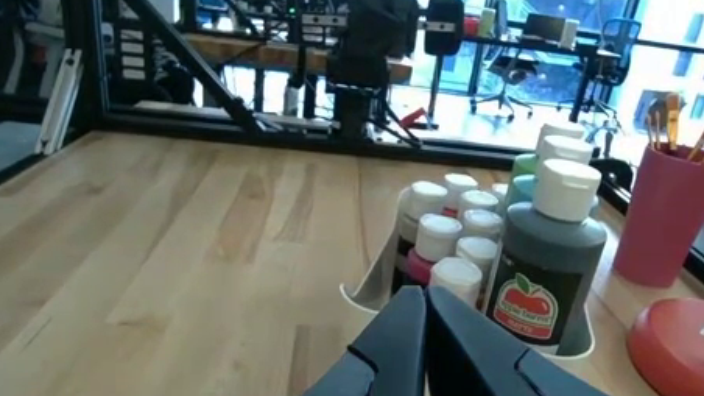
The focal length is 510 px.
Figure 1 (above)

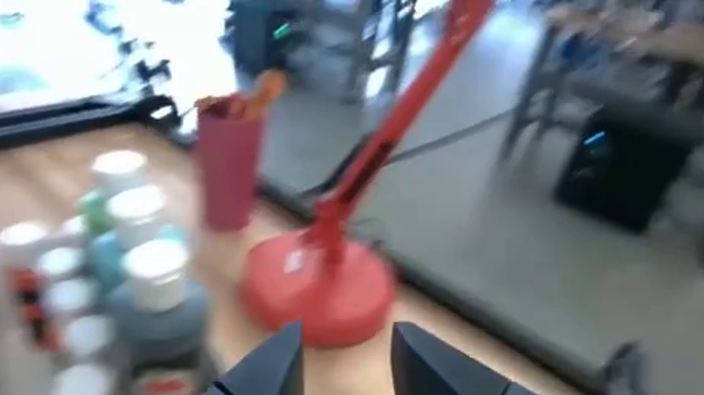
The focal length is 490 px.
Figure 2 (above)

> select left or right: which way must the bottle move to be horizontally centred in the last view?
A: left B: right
B
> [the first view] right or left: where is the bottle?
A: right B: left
A
